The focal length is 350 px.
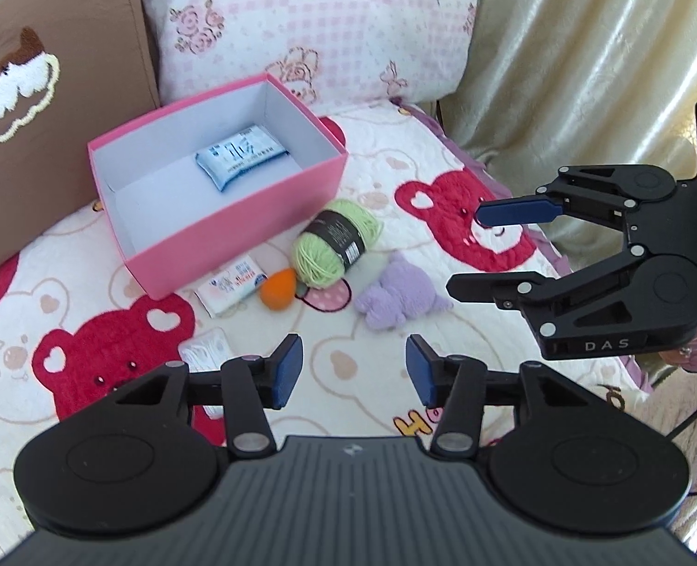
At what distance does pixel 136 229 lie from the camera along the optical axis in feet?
1.325

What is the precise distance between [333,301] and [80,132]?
15.76 inches

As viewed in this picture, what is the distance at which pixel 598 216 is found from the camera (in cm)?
16.4

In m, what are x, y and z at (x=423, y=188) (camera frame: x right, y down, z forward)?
(0.122, -0.151, 0.535)

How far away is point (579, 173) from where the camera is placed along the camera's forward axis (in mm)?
181

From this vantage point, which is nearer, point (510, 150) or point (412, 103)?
point (412, 103)

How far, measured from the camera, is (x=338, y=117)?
0.572m

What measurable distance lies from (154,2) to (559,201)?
1.697ft

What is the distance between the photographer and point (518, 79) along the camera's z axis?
2.262 feet

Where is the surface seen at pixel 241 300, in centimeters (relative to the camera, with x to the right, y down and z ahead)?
(-12.9, 2.2, 40.6)

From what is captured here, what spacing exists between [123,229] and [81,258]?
8.0 cm

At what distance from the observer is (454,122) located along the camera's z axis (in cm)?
87.7

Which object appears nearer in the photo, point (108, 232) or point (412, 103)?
point (108, 232)

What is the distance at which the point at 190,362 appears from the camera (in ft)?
1.111

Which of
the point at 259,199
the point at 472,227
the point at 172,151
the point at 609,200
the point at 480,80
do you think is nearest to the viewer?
the point at 609,200

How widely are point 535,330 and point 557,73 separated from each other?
79.1 centimetres

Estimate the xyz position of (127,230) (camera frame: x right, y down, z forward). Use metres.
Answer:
(-0.303, -0.067, 0.399)

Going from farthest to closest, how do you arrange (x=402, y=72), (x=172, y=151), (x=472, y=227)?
(x=402, y=72) → (x=472, y=227) → (x=172, y=151)

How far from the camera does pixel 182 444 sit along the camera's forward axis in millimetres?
58

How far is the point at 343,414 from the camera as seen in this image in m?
0.366

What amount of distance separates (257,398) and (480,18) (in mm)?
927

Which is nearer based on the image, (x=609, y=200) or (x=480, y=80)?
(x=609, y=200)

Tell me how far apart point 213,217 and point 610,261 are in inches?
12.89
